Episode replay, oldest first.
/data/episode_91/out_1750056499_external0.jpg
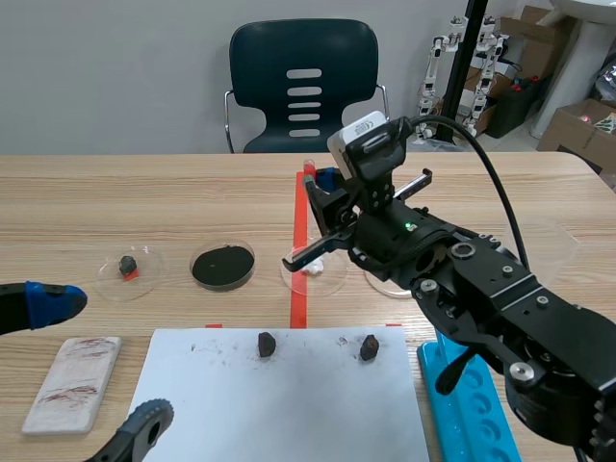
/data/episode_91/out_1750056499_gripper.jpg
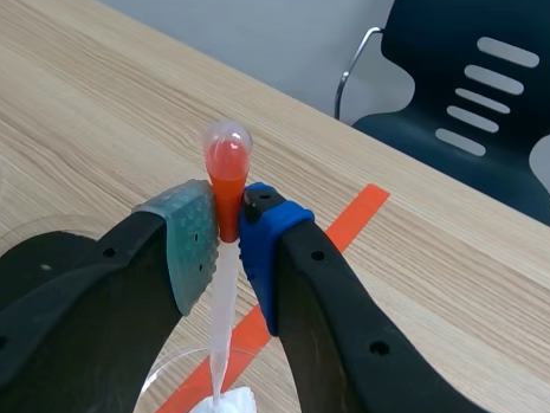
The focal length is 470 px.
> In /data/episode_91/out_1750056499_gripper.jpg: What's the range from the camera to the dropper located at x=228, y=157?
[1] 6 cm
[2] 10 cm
[2] 10 cm
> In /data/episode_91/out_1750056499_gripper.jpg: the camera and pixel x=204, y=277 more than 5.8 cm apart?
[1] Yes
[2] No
[1] Yes
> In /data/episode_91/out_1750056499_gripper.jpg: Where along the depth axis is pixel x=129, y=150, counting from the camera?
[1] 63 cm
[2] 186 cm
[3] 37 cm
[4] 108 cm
[3] 37 cm
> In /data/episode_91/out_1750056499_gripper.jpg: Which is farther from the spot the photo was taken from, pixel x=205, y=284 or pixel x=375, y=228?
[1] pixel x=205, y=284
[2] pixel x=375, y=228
[2] pixel x=375, y=228
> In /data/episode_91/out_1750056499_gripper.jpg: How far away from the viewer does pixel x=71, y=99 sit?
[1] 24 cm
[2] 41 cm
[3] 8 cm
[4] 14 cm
[2] 41 cm
